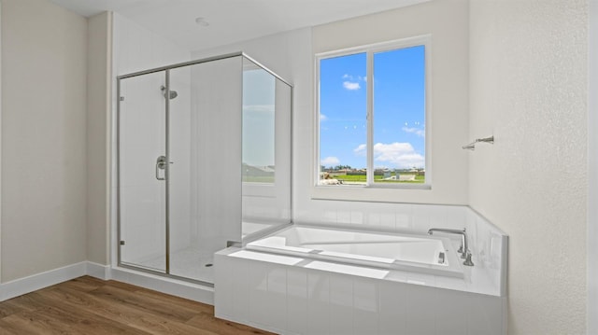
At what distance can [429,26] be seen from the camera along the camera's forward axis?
266 centimetres

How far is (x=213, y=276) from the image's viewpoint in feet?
7.88

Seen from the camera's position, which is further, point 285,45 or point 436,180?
point 285,45

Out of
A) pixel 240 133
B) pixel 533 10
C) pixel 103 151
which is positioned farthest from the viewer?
pixel 103 151

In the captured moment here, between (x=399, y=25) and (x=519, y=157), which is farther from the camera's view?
(x=399, y=25)

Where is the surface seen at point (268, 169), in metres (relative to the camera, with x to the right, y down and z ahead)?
(-0.27, 0.02, 2.80)

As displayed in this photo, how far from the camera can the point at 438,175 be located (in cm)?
265

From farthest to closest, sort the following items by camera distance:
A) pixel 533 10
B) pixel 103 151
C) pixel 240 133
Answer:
pixel 103 151 → pixel 240 133 → pixel 533 10

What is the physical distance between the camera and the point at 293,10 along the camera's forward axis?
2.79m

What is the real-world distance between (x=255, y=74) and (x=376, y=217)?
1.63 m

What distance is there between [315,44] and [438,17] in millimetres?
1104

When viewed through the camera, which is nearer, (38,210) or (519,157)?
(519,157)

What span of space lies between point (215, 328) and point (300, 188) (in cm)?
147

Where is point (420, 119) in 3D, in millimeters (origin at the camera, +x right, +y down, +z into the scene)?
(1083, -423, 2789)

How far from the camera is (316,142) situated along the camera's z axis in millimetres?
3096

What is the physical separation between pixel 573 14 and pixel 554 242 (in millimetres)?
701

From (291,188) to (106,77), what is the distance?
6.60ft

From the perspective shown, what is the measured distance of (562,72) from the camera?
0.98 m

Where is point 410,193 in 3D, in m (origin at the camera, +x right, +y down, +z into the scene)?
(0.98, 0.23, 2.74)

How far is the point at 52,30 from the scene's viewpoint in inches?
107

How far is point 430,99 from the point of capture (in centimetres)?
271

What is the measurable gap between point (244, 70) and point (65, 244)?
7.37ft

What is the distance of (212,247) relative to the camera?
2.65 metres
